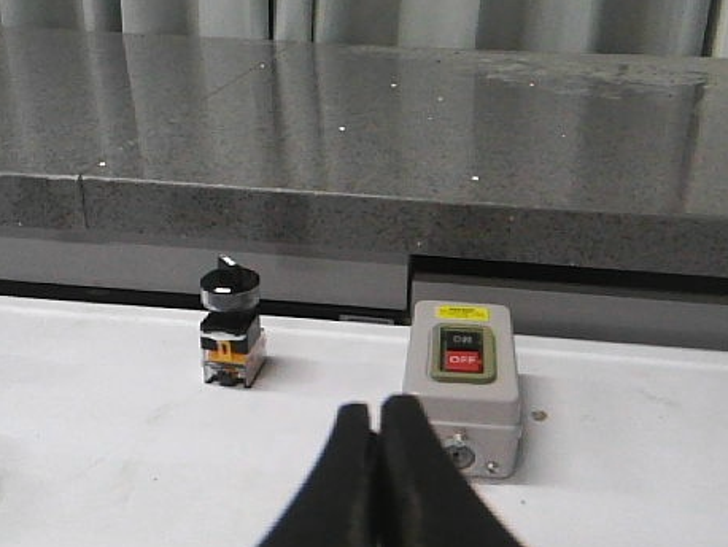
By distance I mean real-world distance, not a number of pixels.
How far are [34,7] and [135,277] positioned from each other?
0.760 m

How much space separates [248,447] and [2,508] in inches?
4.67

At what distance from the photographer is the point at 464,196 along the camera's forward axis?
0.500 metres

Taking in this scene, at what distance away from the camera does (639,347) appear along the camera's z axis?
51.6 centimetres

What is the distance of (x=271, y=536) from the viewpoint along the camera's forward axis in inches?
3.10

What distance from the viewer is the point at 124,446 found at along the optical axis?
0.422 metres

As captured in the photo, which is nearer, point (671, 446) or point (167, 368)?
point (671, 446)

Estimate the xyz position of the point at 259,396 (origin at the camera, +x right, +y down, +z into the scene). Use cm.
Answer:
(-6.1, 7.2, 46.2)

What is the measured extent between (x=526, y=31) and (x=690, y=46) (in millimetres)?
216

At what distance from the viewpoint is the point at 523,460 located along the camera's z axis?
0.413m

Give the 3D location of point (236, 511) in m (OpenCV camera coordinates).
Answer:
(-0.061, 0.113, 0.379)

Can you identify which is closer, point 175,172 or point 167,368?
point 167,368

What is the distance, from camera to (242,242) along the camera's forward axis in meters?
0.527

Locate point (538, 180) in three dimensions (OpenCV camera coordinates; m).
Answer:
(0.119, -0.063, 0.530)

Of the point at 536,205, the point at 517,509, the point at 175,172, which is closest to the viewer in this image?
the point at 517,509

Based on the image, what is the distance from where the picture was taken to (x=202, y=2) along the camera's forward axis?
3.545 feet

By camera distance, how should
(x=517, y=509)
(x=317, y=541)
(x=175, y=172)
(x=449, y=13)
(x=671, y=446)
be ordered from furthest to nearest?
(x=449, y=13), (x=175, y=172), (x=671, y=446), (x=517, y=509), (x=317, y=541)

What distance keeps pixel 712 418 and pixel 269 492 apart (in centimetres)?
25.2

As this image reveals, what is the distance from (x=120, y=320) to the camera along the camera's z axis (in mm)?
542

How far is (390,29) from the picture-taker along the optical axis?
3.612 ft

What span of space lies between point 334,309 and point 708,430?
0.249 meters

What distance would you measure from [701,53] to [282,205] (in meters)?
0.756
